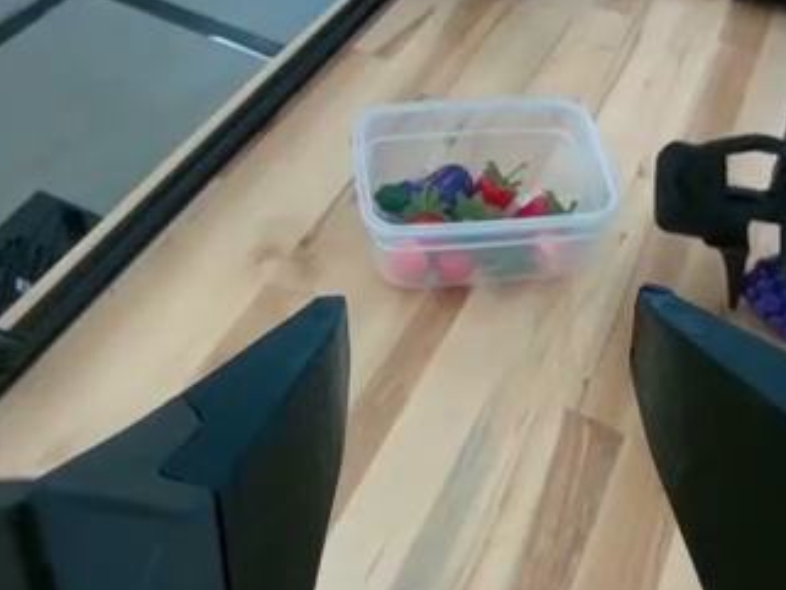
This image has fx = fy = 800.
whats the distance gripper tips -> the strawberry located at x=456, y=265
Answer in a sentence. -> The separation between the fingertips and the strawberry located at x=456, y=265 measures 439mm.
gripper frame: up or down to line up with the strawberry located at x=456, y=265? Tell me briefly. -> The gripper should go down.
